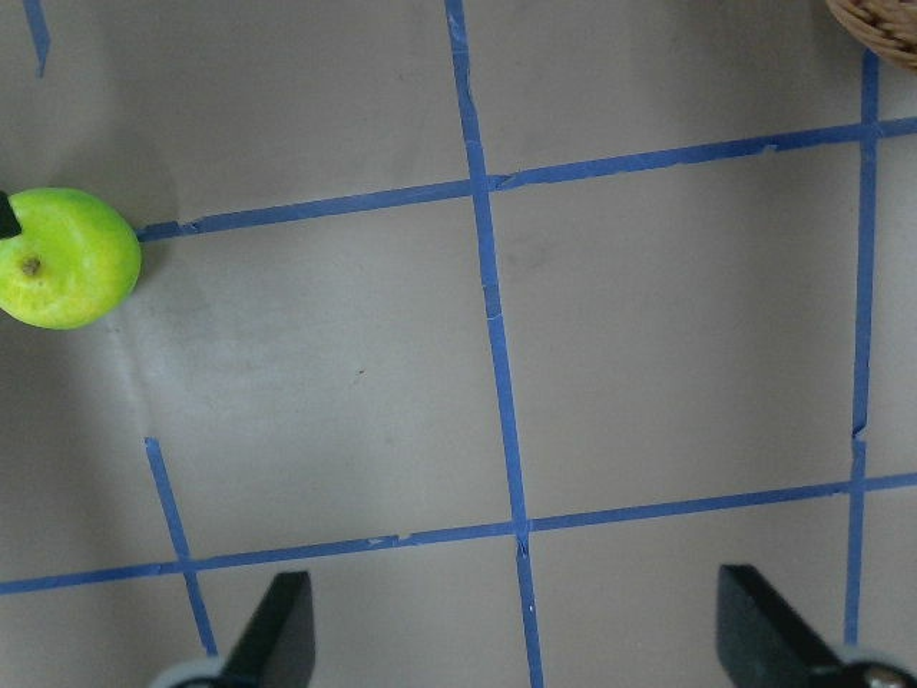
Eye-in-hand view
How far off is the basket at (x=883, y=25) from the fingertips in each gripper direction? right: 189 millimeters / up: 192 millimeters / forward: 179 millimeters
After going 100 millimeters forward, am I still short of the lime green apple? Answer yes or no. yes
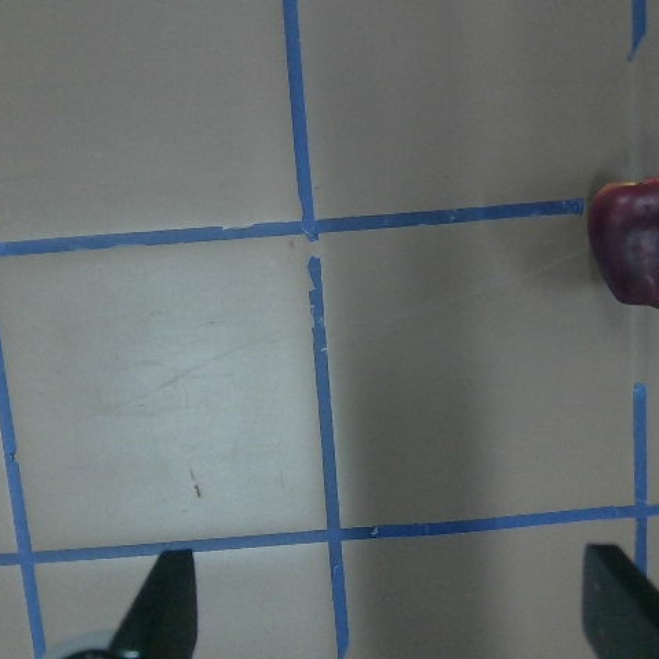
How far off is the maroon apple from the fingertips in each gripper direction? right: 185 millimeters / up: 96 millimeters / forward: 256 millimeters
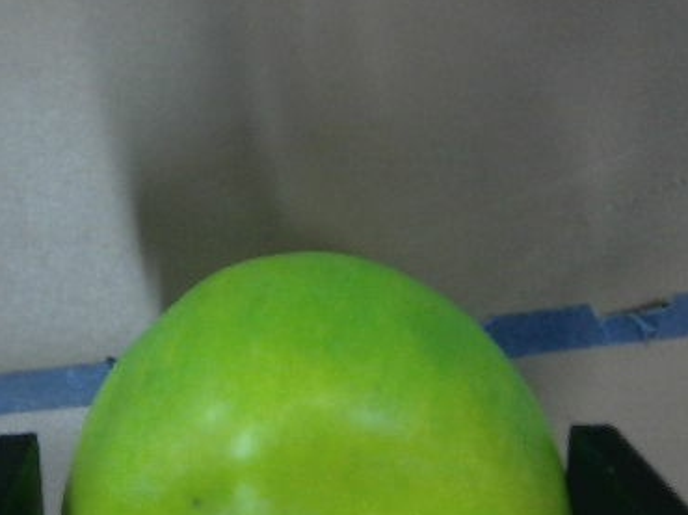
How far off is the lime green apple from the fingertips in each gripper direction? right: 0 millimeters / up: 16 millimeters / back: 25 millimeters
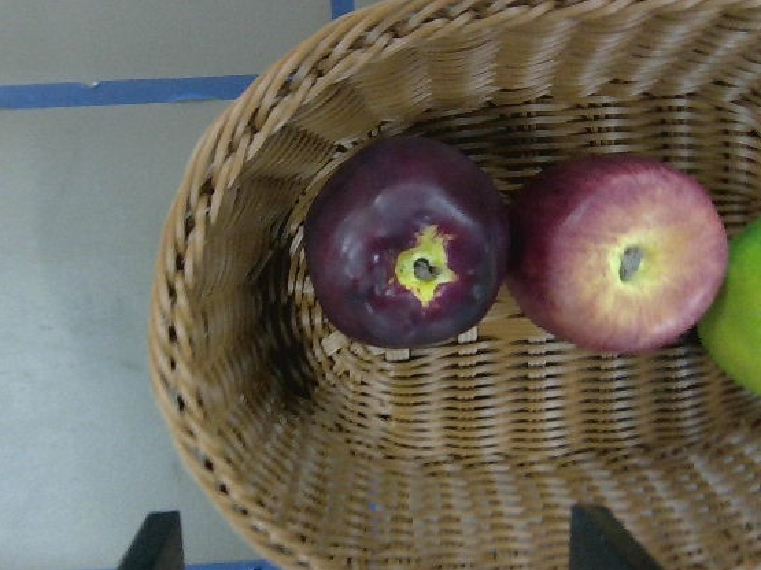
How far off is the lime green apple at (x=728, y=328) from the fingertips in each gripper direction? right: 153 millimeters / up: 32 millimeters / forward: 105 millimeters
